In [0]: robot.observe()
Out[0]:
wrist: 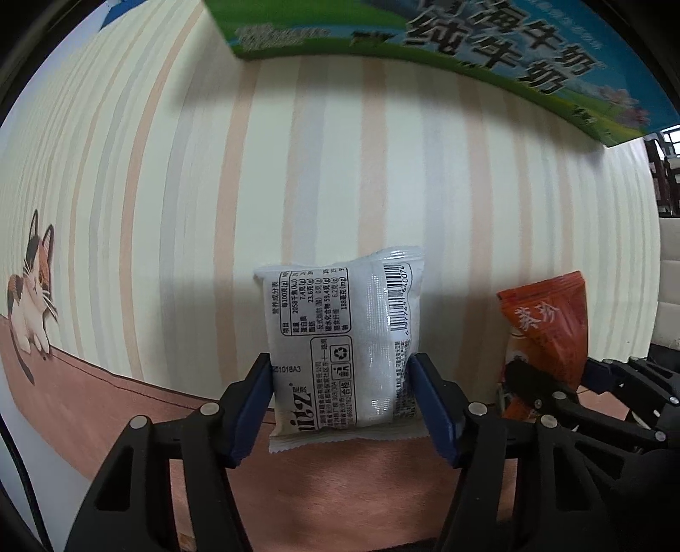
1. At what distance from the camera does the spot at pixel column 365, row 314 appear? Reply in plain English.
About 10.9 cm.
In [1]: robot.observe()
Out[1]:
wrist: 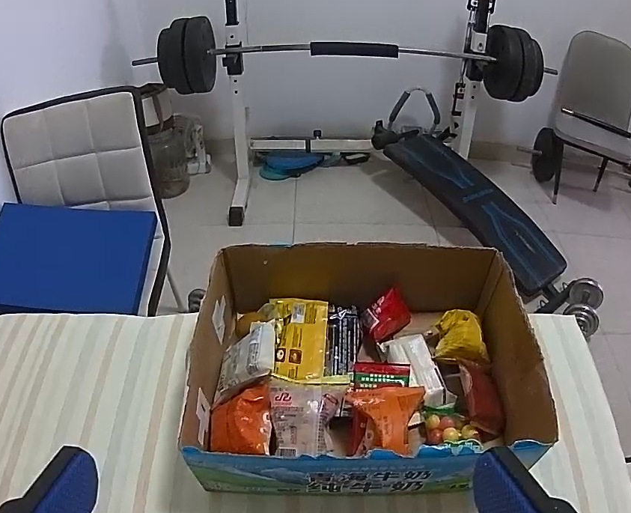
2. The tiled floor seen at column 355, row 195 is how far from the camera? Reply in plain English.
200.0 cm, roughly.
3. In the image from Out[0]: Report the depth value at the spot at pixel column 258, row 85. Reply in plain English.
10.7 cm from the camera.
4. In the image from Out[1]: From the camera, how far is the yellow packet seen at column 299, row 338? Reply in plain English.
49.2 cm from the camera.
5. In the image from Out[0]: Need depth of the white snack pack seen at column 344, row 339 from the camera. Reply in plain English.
That's 10.8 cm.
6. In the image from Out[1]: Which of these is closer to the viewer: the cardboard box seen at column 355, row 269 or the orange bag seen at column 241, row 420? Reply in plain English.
The orange bag is nearer the lens.
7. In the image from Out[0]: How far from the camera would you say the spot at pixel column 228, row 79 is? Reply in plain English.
Approximately 10.5 cm.
